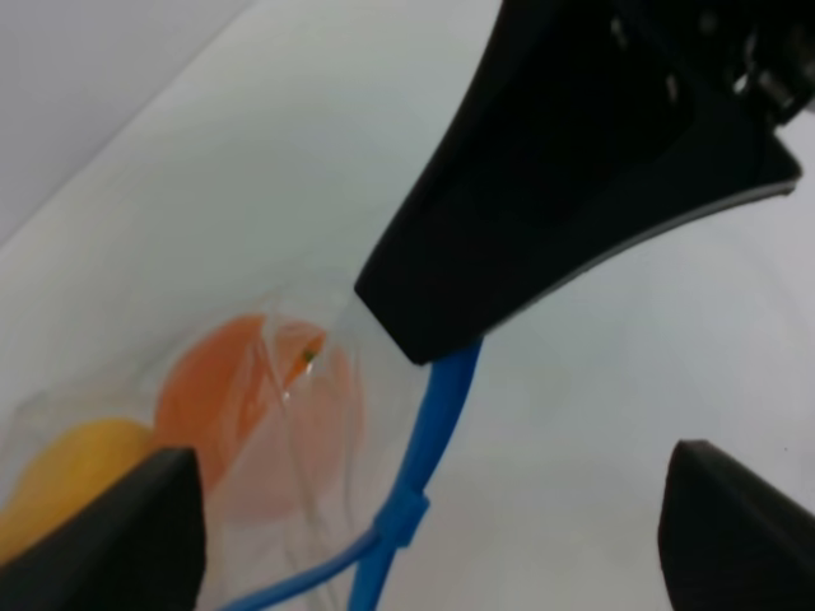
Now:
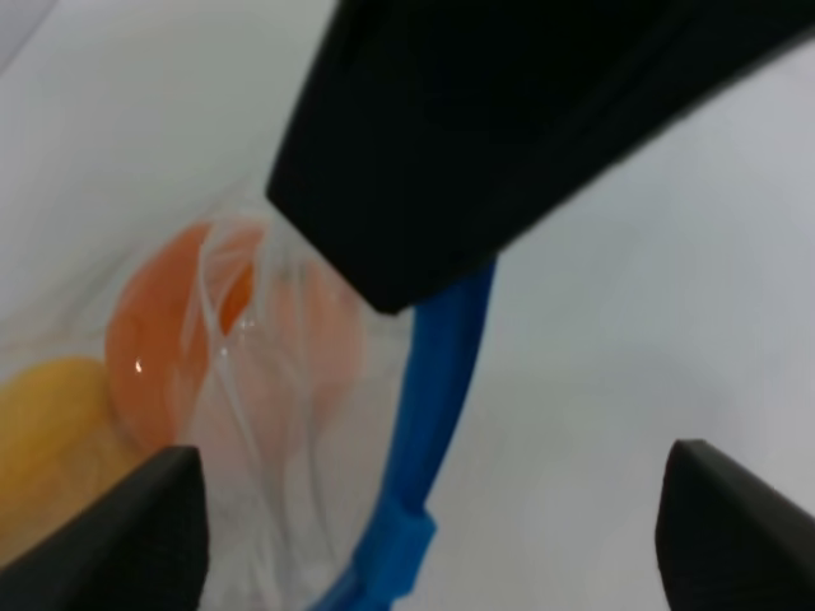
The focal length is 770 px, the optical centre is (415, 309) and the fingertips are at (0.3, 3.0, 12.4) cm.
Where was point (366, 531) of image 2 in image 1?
[384, 504]
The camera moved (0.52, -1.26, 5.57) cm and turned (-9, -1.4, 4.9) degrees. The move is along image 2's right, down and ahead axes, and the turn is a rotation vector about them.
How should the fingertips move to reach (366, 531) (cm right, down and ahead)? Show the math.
In image 1: (384, 504)
Lens distortion: small
Corrected for the turn = (384, 504) rotated by (9, 1.4, -4.9) degrees = (415, 380)
Shift in y = 380 − 531 = -151 px
Pixels from centre = 380 − 309 = 71 px
Depth = (focal length × move down − pixels from centre × move ahead) ÷ shift = (770 × (-1.26) − 71 × 5.57) ÷ (-151) = (-970.2 − 395.47) ÷ (-151) = -1365.67 ÷ (-151) = 9.0 cm
Right of the camera = (x − centre x) × depth ÷ focal length = (366 − 415) × 9.0 ÷ 770 = -0.6 cm
Down from the camera = (y − centre y) × depth ÷ focal length = (531 − 309) × 9.0 ÷ 770 = 2.6 cm
Offset = (right, down, depth) − fingertips = (-0.6, 2.6, 9.0) − (0.3, 3.0, 12.4) = (-0.9, -0.4, -3.4) cm
Is that point where the fingertips would close? maybe
